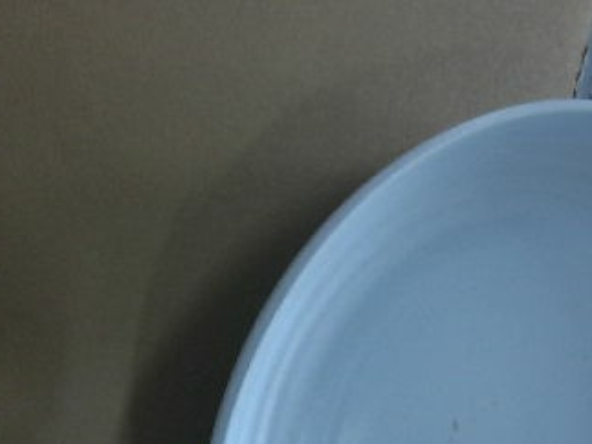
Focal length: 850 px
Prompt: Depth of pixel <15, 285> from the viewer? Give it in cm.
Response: 18.7

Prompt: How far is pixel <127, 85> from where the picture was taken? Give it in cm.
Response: 19.5

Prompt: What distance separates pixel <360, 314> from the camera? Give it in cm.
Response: 21.3

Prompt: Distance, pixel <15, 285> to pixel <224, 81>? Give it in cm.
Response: 6.5

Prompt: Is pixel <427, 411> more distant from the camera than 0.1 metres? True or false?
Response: True.

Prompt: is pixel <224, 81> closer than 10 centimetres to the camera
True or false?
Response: False.

